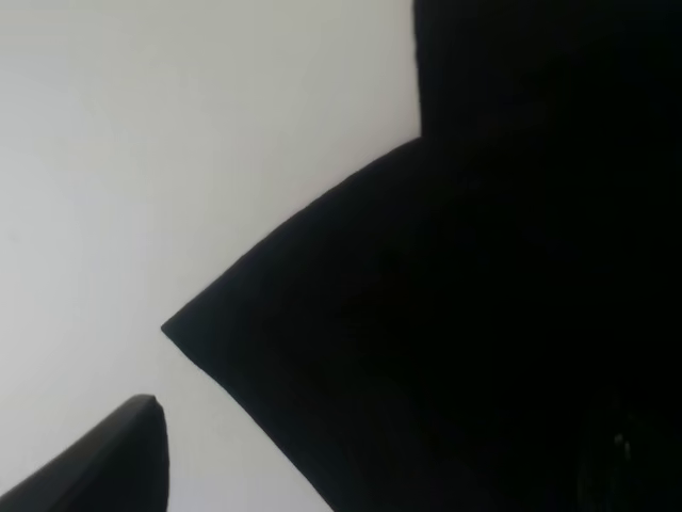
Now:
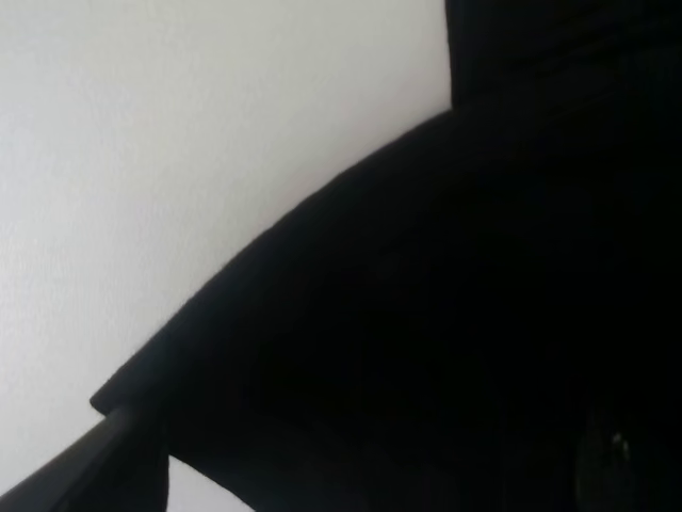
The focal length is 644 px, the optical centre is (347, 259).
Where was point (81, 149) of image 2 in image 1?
[163, 179]
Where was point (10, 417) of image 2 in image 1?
[82, 372]
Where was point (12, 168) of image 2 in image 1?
[116, 189]
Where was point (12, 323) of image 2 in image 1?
[96, 299]
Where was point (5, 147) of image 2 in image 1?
[114, 175]
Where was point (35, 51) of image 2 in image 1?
[142, 115]
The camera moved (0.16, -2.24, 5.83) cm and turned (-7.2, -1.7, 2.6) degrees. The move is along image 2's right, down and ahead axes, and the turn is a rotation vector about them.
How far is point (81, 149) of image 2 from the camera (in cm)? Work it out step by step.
Same point in image 1: (163, 179)
Lens distortion: small
Corrected for the turn = (163, 179) rotated by (7.2, 1.7, -2.6) degrees = (174, 104)
Shift in x = 174 - 81 = 93 px
Pixels from centre = 174 - 347 = -173 px
Depth = (focal length * move right - pixels from centre * move ahead) / shift = (644 * 0.16 - (-173) * 5.83) / 93 = (103.04 - (-1008.59)) / 93 = 1111.63 / 93 = 12.0 cm
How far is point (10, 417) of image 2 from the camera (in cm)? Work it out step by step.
Same point in image 1: (82, 372)
Lens distortion: small
Corrected for the turn = (82, 372) rotated by (7.2, 1.7, -2.6) degrees = (111, 300)
Shift in y = 300 - 417 = -117 px
Pixels from centre = 300 - 259 = 41 px
Depth = (focal length * move down - pixels from centre * move ahead) / shift = (644 * (-2.24) - 41 * 5.83) / (-117) = (-1442.56 - 239.03) / (-117) = -1681.59 / (-117) = 14.4 cm
